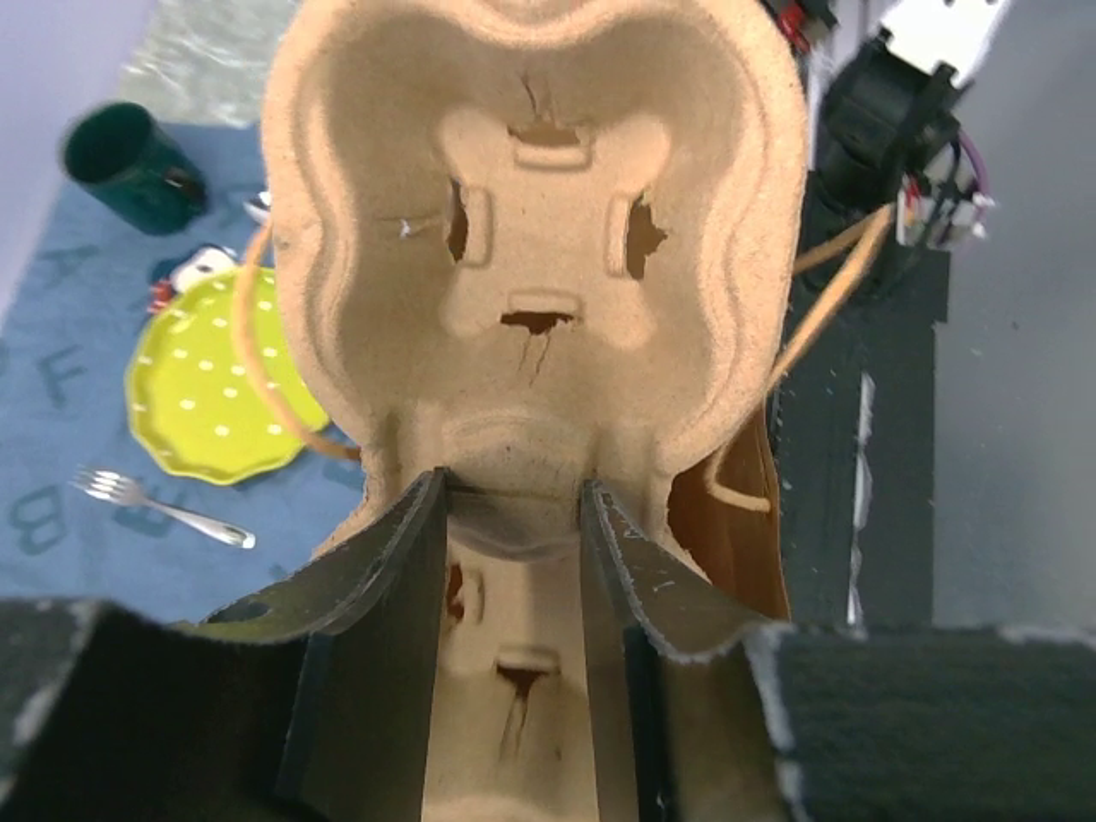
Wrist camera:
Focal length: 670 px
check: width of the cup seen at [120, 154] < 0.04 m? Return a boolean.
false
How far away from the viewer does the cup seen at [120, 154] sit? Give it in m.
Approximately 0.619 m.
